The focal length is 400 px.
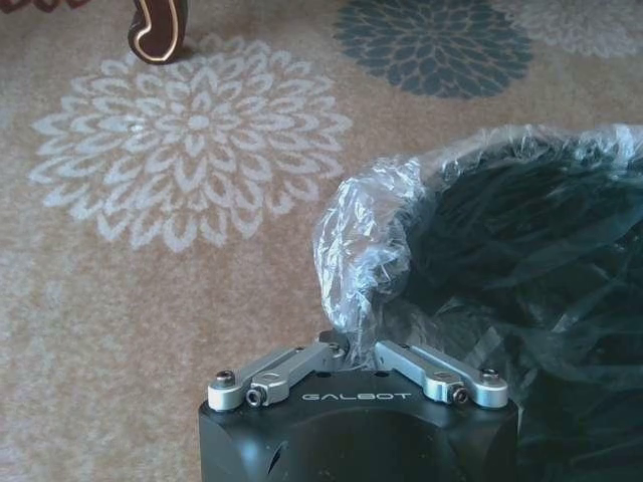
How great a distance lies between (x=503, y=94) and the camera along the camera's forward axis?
0.672m

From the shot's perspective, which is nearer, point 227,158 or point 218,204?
point 218,204

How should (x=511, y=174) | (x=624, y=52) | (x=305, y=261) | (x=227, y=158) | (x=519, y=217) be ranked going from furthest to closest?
(x=624, y=52), (x=227, y=158), (x=305, y=261), (x=519, y=217), (x=511, y=174)

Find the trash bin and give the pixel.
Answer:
(503,271)

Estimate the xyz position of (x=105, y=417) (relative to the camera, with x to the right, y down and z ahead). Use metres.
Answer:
(-0.211, 0.166, 0.381)

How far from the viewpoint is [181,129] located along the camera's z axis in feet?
1.919

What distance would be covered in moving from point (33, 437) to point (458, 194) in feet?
1.420

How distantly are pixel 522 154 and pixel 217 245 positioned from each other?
377mm

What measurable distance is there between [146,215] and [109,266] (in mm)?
80

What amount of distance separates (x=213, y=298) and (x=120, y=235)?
149 millimetres

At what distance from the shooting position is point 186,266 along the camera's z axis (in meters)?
0.470

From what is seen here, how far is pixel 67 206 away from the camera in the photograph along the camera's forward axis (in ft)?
1.652

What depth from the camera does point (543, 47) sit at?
0.753 meters

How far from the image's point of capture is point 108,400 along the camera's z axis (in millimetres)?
389

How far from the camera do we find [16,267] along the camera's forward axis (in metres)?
0.455

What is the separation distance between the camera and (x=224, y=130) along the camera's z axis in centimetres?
58.9

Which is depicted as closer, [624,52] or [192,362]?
[192,362]

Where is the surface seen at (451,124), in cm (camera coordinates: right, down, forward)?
(20.4, -19.6, 62.8)
